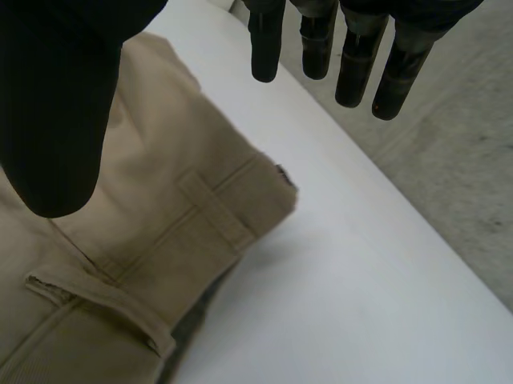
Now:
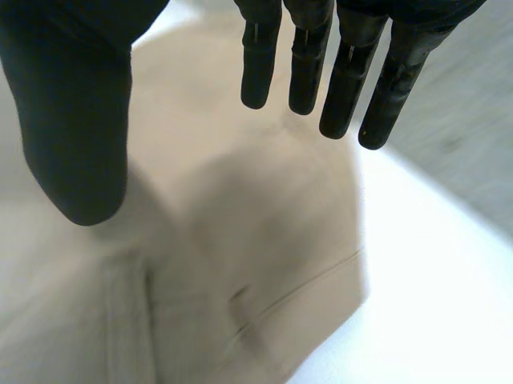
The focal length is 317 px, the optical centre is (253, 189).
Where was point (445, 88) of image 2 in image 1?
[497, 165]
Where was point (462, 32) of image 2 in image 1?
out of view
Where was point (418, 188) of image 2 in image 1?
[448, 265]
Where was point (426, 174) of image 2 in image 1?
[458, 251]
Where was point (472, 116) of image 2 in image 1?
out of view
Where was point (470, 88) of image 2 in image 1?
out of view
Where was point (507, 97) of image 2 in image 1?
out of view
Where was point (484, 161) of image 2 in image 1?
out of view
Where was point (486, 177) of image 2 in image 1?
out of view
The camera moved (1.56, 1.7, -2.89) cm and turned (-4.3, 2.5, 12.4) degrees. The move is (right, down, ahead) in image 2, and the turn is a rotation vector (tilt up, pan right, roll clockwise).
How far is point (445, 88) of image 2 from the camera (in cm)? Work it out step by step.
Match in image 1: (497, 165)
Lens distortion: small
Corrected for the turn = (497, 165) rotated by (4.3, -2.5, -12.4) degrees = (466, 92)
Parallax in x = 466 - 445 = 21 px
Pixels from centre = 466 - 253 = 213 px
Depth = (focal length × move right - pixels from centre × move ahead) / parallax = (317 × 1.56 - 213 × (-2.89)) / 21 = (494.52 - (-615.57)) / 21 = 1110.09 / 21 = 52.9 cm
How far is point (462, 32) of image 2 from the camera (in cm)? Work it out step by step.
Match in image 1: out of view, so can't triangulate
Depth by eye ≈ 48.8 cm
